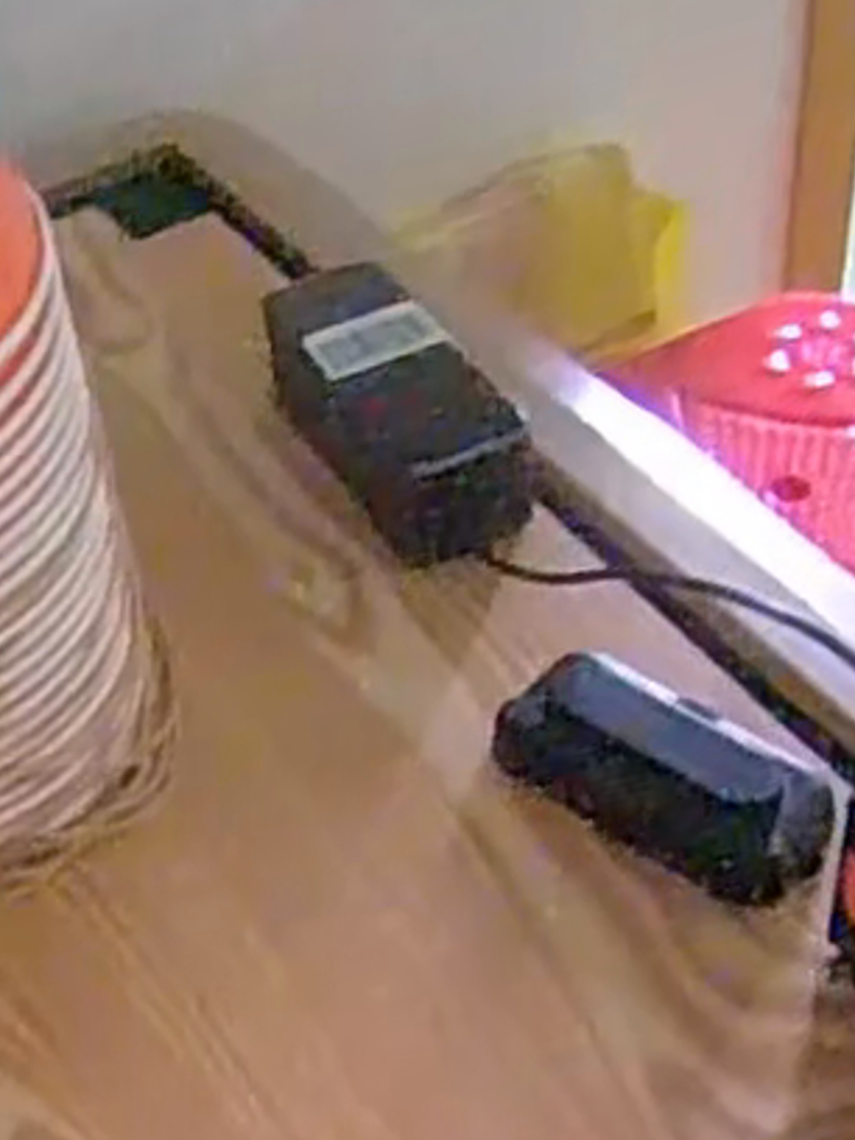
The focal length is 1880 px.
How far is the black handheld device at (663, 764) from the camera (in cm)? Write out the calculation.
Edges: (516, 694), (822, 865)
True size ≈ 11.2 cm
Size in pixels = √((822 - 516)² + (865 - 694)²) = 351 px
Depth = focal length × true size / size in pixels = 1880 × 11.2 / 351 = 60.0 cm
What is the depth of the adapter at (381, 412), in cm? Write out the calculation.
Edges: (296, 278), (507, 541)
True size ≈ 13.1 cm
Size in pixels = √((507 - 296)² + (541 - 278)²) = 337 px
Depth = focal length × true size / size in pixels = 1880 × 13.1 / 337 = 73.1 cm
